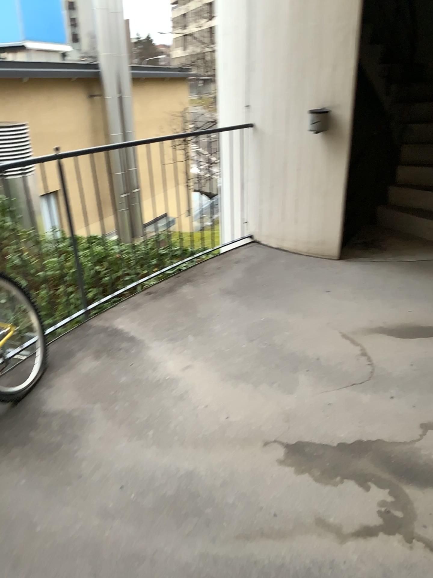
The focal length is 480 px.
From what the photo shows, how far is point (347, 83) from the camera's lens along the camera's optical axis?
3434 mm

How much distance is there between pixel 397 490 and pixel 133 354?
1.48m

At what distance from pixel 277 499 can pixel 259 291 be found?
1.84 meters

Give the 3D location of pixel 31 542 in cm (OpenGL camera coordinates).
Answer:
(-60, -85, -157)

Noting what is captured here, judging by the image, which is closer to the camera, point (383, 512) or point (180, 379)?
point (383, 512)

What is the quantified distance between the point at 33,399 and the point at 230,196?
270 cm

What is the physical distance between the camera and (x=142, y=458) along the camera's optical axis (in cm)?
190

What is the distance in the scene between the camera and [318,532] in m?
1.58

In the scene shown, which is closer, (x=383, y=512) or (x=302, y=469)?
(x=383, y=512)

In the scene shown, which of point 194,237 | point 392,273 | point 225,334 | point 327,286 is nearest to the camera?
point 225,334

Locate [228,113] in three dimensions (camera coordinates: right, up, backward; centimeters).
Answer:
(11, 151, -427)

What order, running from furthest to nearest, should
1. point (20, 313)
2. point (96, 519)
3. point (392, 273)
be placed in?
point (392, 273)
point (20, 313)
point (96, 519)

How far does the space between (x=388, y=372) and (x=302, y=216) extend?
1.82 m

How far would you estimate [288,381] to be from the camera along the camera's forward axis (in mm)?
2381

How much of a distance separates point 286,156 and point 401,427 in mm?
2446

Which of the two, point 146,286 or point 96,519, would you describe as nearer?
point 96,519

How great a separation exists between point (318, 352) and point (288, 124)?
1966 mm

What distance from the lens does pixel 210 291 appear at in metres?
3.42

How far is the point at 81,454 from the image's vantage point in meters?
1.93

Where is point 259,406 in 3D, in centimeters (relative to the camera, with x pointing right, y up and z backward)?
(20, -57, -220)

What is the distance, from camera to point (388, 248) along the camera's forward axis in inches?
167

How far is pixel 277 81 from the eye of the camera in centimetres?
369

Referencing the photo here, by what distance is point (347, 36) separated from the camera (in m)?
3.31
